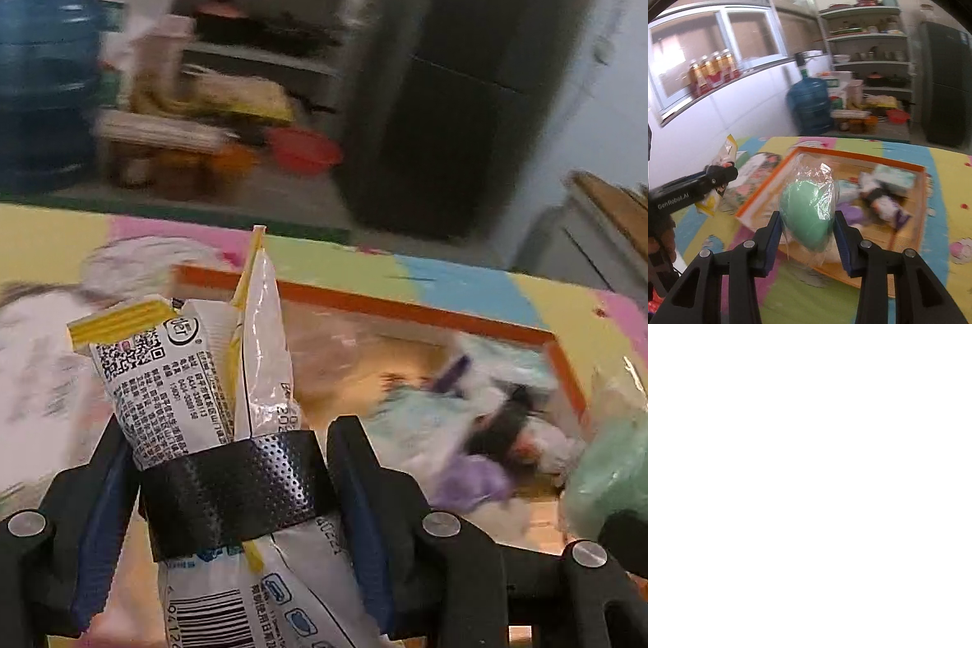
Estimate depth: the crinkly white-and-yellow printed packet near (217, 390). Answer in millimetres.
The camera is separated from the crinkly white-and-yellow printed packet near (217, 390) by 106 millimetres.
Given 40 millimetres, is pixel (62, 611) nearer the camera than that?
No.
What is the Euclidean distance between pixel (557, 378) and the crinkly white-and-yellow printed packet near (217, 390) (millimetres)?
The distance of pixel (557, 378) from the crinkly white-and-yellow printed packet near (217, 390) is about 337 millimetres.
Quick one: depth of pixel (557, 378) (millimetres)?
Seen from the camera, pixel (557, 378) lies at a depth of 370 millimetres.
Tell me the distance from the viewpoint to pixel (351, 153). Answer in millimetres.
From where the picture was taken, pixel (351, 153) is about 2151 millimetres away.
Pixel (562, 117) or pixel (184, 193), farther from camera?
Comparing pixel (562, 117) with pixel (184, 193), the object at greater depth is pixel (562, 117).
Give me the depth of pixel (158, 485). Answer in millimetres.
From where the picture was taken, pixel (158, 485) is about 95 millimetres away.
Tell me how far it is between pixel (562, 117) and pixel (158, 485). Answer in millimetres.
As the crow flies, pixel (562, 117) to pixel (158, 485) is 2239 millimetres.
